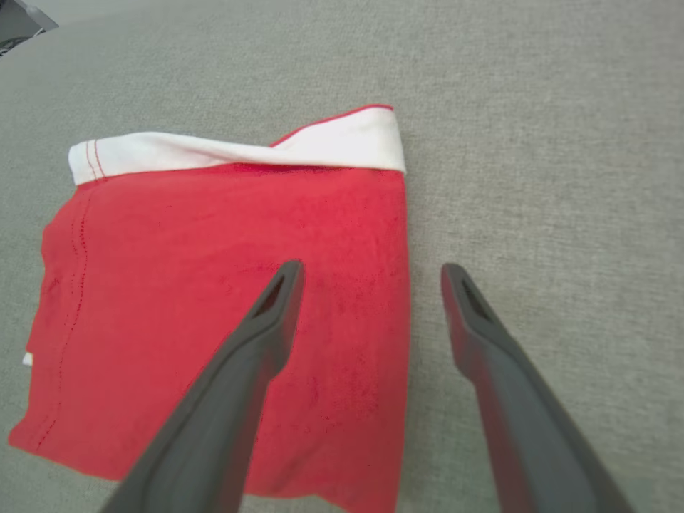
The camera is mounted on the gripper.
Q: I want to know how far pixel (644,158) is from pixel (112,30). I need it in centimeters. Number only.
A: 46
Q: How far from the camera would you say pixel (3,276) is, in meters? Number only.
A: 0.26
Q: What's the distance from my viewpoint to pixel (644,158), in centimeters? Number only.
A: 14
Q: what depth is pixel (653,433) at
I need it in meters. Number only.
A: 0.11
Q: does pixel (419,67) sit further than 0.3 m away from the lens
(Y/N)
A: N.
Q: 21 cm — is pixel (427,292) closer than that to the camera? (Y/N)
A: Y.
